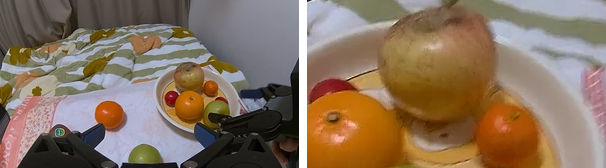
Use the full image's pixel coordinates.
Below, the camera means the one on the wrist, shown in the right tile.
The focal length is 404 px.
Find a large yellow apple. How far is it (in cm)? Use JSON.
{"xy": [437, 63], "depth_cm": 21.2}
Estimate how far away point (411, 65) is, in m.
0.215
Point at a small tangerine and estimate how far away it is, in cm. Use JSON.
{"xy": [507, 136], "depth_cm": 21.4}
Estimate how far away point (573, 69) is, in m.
0.513
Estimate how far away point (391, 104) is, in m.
0.260
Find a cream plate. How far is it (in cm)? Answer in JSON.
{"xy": [575, 96], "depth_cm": 23.5}
